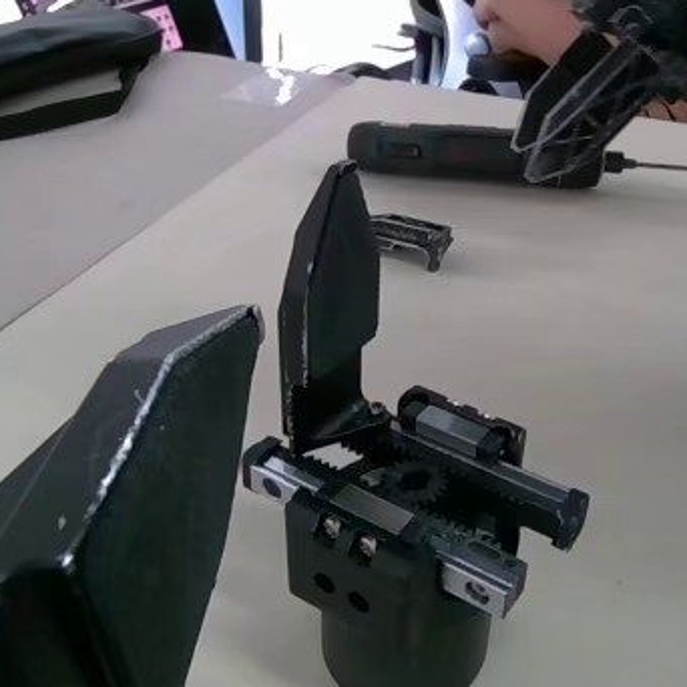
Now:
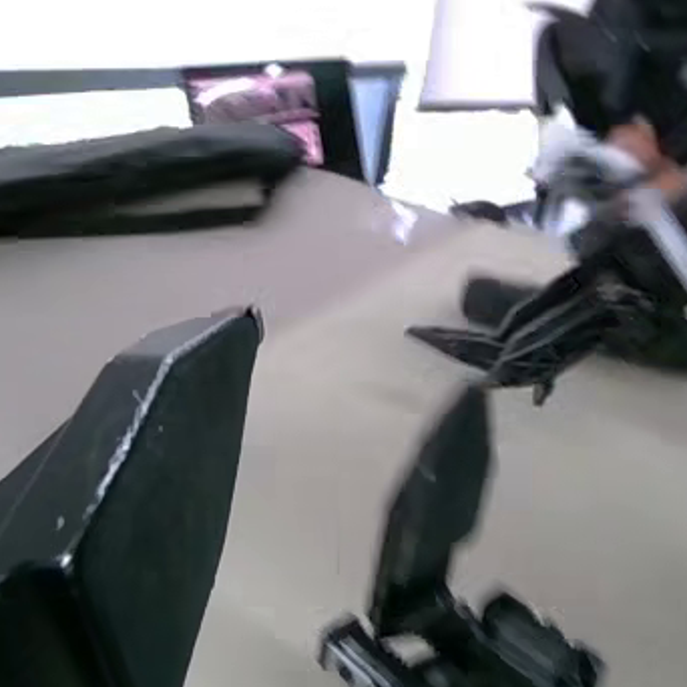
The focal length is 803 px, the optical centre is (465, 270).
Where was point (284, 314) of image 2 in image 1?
[170, 195]
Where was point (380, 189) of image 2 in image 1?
[249, 60]
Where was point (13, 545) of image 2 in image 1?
on the gripper
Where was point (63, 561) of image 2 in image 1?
on the gripper
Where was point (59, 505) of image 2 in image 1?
on the gripper
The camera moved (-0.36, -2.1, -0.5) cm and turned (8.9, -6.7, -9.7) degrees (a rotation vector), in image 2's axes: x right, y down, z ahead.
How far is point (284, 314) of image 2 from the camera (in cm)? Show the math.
Same point in image 1: (170, 195)
Lens distortion: small
With the camera's turn undone = (170, 195) rotated by (-8.9, 6.7, 9.7) degrees = (280, 281)
Disparity in y = 281 - 314 = -33 px
Pixels from centre = 281 - 270 = 11 px
Depth = (focal length · move down - pixels from centre · move ahead) / disparity = (803 · (-2.1) - 11 · (-0.5)) / (-33) = (-1686.3 - (-5.5)) / (-33) = -1680.8 / (-33) = 50.9 cm
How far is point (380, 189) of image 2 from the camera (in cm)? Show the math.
Same point in image 1: (249, 60)
Lens distortion: small
With the camera's turn undone = (249, 60) rotated by (-8.9, 6.7, 9.7) degrees = (378, 168)
Disparity in y = 168 - 189 = -21 px
Pixels from centre = 168 - 270 = -102 px
Depth = (focal length · move down - pixels from centre · move ahead) / disparity = (803 · (-2.1) - (-102) · (-0.5)) / (-21) = (-1686.3 - 51) / (-21) = -1737.3 / (-21) = 82.7 cm
